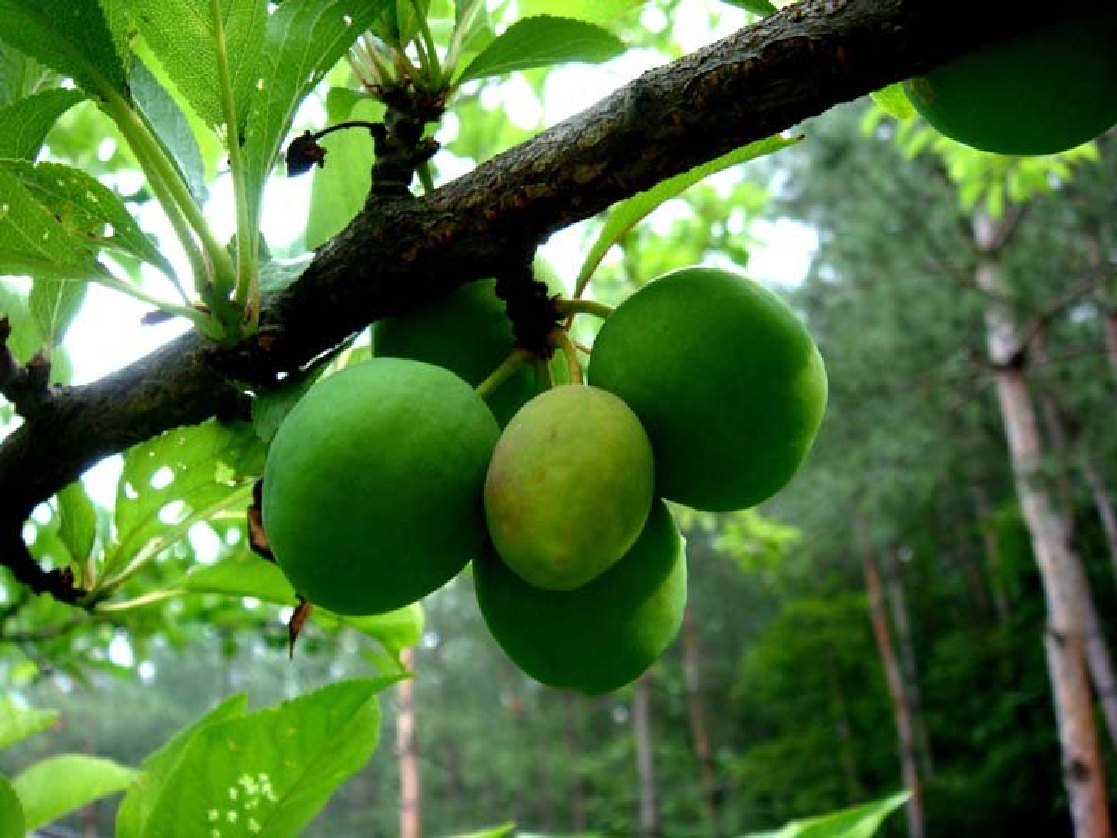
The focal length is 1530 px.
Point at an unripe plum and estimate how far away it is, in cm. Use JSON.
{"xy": [377, 486], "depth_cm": 19.6}
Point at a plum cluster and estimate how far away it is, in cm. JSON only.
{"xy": [543, 467], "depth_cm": 19.7}
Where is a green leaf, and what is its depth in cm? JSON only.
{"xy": [664, 194], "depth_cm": 22.3}
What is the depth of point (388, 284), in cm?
21.6
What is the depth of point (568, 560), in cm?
19.6
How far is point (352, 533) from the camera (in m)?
0.197
